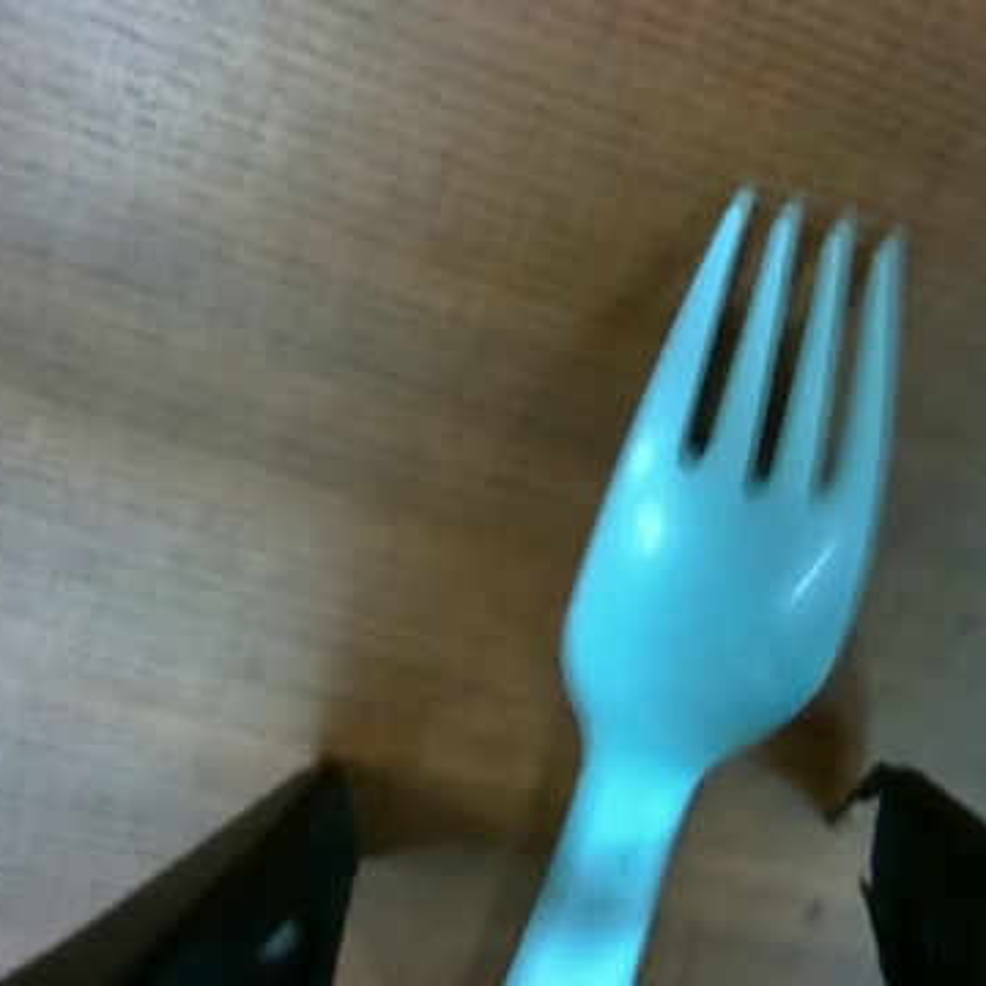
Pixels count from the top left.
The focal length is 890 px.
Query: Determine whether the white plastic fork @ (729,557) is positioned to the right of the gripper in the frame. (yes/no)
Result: Yes
